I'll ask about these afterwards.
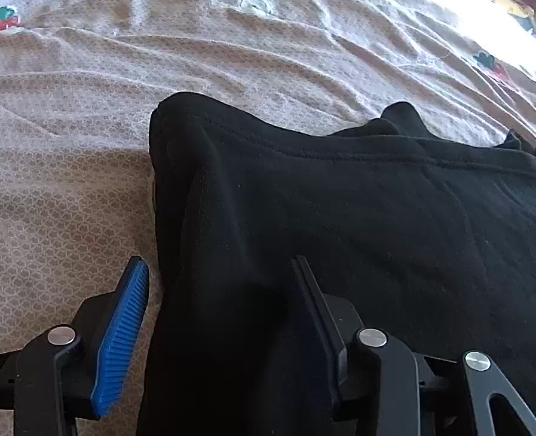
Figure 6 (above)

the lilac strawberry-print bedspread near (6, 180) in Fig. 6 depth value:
5.9 in
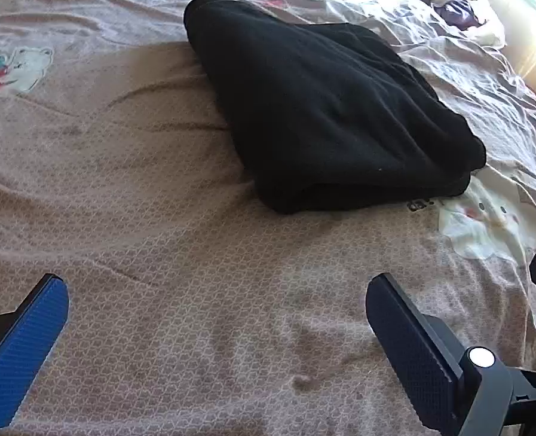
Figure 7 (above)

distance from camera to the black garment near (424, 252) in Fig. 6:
5.7 in
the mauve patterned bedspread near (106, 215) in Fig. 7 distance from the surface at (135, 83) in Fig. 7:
5.7 in
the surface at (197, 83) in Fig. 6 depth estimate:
9.0 in
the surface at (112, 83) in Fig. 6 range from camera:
8.3 in
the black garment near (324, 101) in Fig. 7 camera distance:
8.5 in
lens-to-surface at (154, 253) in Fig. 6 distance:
5.8 in
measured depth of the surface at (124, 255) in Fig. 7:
6.9 in
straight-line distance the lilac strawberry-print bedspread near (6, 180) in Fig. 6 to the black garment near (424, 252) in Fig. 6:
7.8 in
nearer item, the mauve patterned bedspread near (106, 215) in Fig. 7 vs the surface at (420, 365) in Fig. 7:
the surface at (420, 365) in Fig. 7
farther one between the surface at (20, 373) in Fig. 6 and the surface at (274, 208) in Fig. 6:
the surface at (274, 208) in Fig. 6
